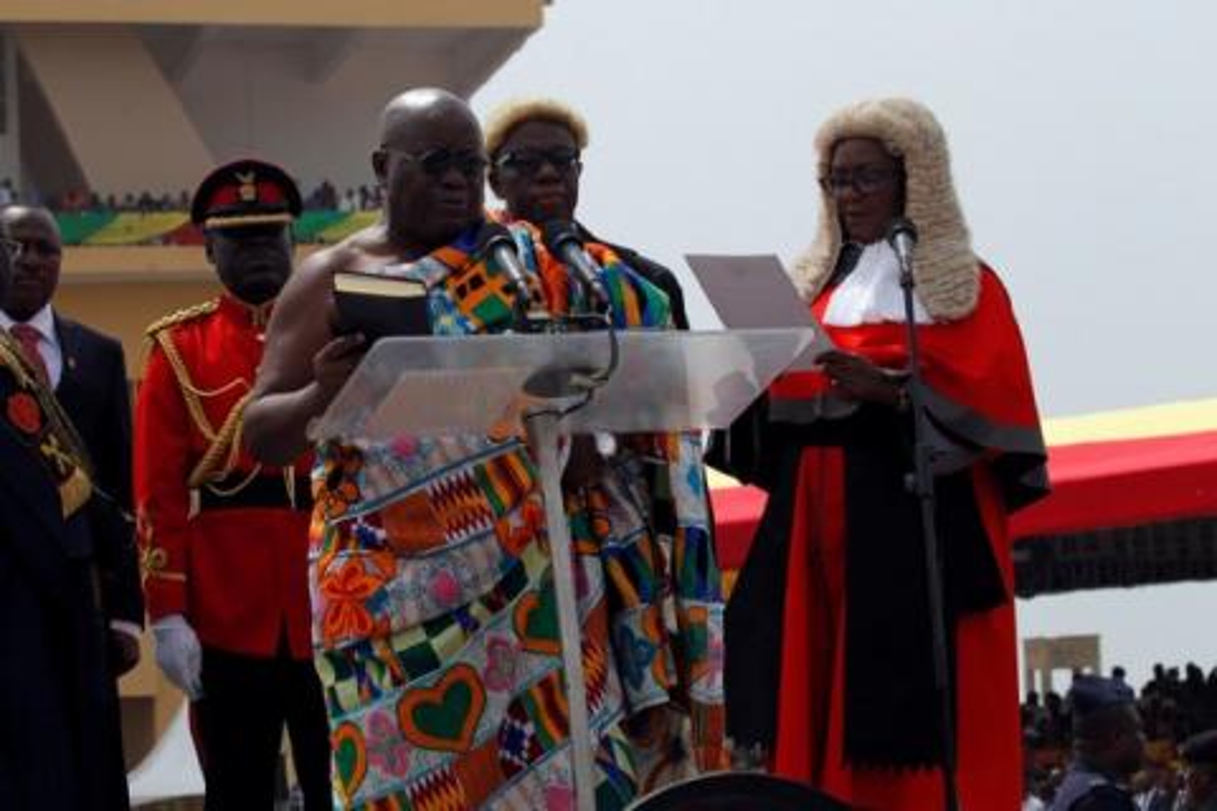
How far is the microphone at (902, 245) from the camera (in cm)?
983.5
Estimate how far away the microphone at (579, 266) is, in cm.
811.3
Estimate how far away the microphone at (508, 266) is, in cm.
793.6
